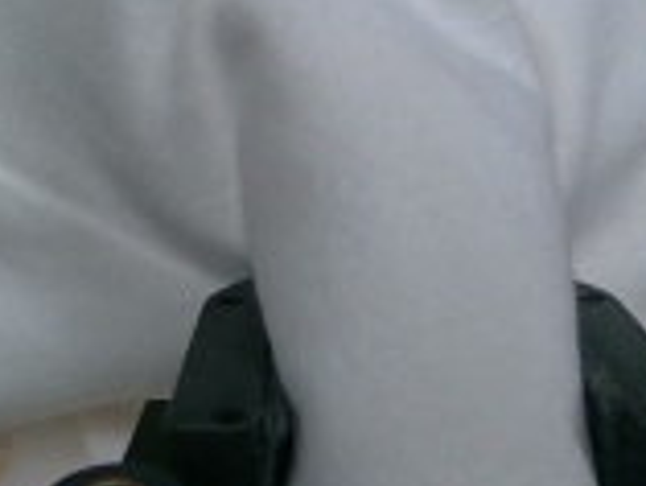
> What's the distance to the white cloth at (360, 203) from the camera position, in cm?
Approx. 8.0 centimeters.
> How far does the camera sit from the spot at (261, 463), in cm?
Approx. 7.3 centimeters.
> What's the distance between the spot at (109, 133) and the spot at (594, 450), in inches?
Approx. 2.4 inches.
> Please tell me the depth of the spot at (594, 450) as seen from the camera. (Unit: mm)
Approx. 78 millimeters.
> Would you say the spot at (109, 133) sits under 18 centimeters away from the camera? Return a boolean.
True
